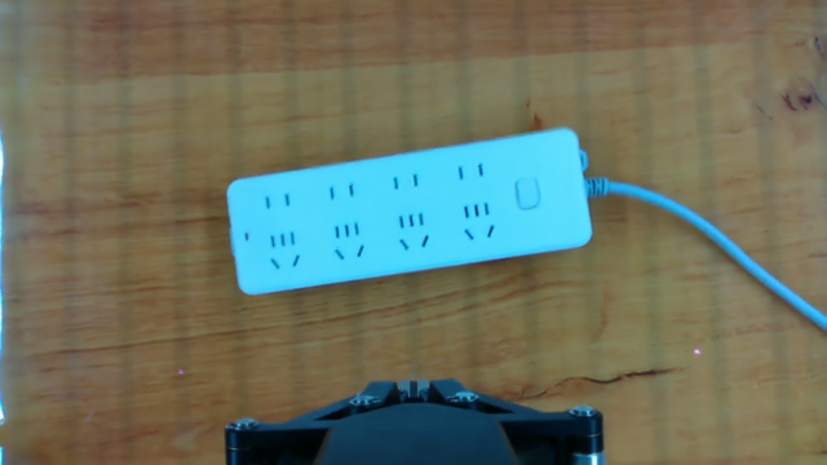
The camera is 39 cm above the tabletop.
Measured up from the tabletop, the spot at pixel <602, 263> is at 0 cm.
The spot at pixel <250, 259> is 3 cm above the tabletop.
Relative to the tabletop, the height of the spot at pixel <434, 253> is 3 cm.
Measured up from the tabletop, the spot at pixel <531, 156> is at 3 cm.
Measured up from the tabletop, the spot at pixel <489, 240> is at 3 cm.
